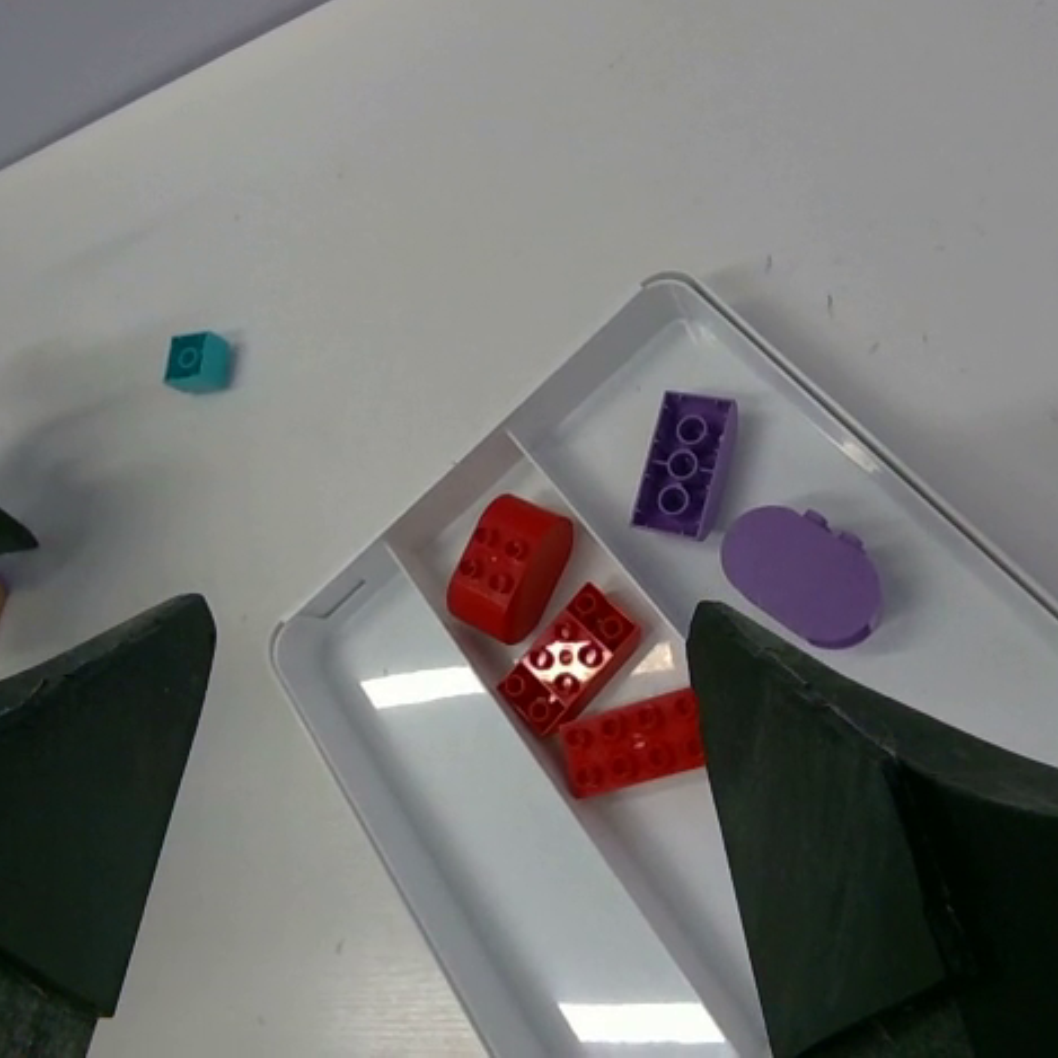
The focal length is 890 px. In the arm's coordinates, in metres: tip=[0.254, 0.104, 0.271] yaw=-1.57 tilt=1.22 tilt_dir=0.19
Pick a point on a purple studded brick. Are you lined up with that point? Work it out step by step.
Purple studded brick: at (682, 481)
Going straight down, the gripper lands at: (759, 721)
Gap right in the image ≈ -0.020 m
Gap up in the image ≈ 0.099 m
Image right, in the arm's axes = (cos(yaw), sin(yaw)) = (cos(-1.57), sin(-1.57)) = (0.001, -1.000)
Image up, in the arm's axes = (-sin(yaw), cos(yaw)) = (1.000, 0.001)
Move = gap right * image right + gap up * image up = -0.020 * (0.001, -1.000) + 0.099 * (1.000, 0.001) = (0.099, 0.020) m
New position = tip + move = (0.254, 0.104) + (0.099, 0.020) = (0.353, 0.124) m
Length of the move = sqrt(0.099^2 + 0.020^2) = 0.101 m
Lined up (within 0.02 m)? 0.101 >= 0.02, so no
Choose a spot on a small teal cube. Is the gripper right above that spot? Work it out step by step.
Small teal cube: at (201, 357)
Going straight down, the gripper lands at: (759, 721)
Gap right in the image ≈ -0.300 m
Gap up in the image ≈ 0.217 m
Image right, in the arm's axes = (cos(yaw), sin(yaw)) = (cos(-1.57), sin(-1.57)) = (0.001, -1.000)
Image up, in the arm's axes = (-sin(yaw), cos(yaw)) = (1.000, 0.001)
Move = gap right * image right + gap up * image up = -0.300 * (0.001, -1.000) + 0.217 * (1.000, 0.001) = (0.217, 0.300) m
New position = tip + move = (0.254, 0.104) + (0.217, 0.300) = (0.471, 0.404) m
Length of the move = sqrt(0.217^2 + 0.300^2) = 0.370 m
Lined up (within 0.02 m)? 0.370 >= 0.02, so no
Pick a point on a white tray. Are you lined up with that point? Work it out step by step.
White tray: at (578, 921)
Going straight down, the gripper lands at: (759, 721)
Gap right in the image ≈ -0.081 m
Gap up in the image ≈ -0.081 m
Image right, in the arm's axes = (cos(yaw), sin(yaw)) = (cos(-1.57), sin(-1.57)) = (0.001, -1.000)
Image up, in the arm's axes = (-sin(yaw), cos(yaw)) = (1.000, 0.001)
Move = gap right * image right + gap up * image up = -0.081 * (0.001, -1.000) + (-0.081) * (1.000, 0.001) = (-0.081, 0.081) m
New position = tip + move = (0.254, 0.104) + (-0.081, 0.081) = (0.173, 0.185) m
Length of the move = sqrt((-0.081)^2 + 0.081^2) = 0.115 m
Lined up (within 0.02 m)? 0.115 >= 0.02, so no
